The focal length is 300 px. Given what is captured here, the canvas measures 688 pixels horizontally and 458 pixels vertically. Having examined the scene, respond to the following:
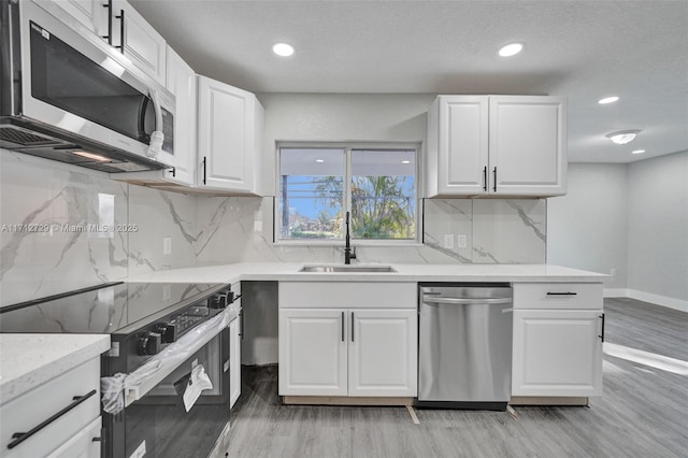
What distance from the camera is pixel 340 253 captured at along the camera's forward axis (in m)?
2.67

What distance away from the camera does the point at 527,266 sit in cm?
248

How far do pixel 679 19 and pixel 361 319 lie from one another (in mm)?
2516

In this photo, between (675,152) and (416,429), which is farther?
(675,152)

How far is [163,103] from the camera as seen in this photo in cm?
156

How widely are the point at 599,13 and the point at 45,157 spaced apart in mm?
2830

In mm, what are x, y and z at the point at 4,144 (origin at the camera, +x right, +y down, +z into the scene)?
(-1244, -309, 1114)

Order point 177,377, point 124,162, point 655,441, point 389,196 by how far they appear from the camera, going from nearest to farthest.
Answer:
point 177,377
point 124,162
point 655,441
point 389,196

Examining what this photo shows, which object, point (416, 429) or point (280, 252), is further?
point (280, 252)

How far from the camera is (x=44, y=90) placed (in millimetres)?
914

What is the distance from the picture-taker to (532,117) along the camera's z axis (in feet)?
7.48

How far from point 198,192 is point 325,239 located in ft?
3.70

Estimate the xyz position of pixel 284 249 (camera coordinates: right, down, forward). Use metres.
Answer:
(-0.52, 0.18, 2.67)

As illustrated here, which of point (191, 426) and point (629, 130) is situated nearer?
point (191, 426)

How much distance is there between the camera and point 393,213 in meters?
2.79

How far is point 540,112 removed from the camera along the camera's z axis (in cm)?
228

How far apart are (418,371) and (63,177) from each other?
2230mm

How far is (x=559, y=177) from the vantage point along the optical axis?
2291mm

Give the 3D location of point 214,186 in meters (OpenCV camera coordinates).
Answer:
(-0.90, -0.30, 2.12)

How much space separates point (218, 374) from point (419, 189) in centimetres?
208

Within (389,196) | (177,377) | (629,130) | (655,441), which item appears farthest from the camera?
(629,130)

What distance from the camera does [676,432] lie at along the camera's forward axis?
72.6 inches

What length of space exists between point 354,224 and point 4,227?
7.01 ft
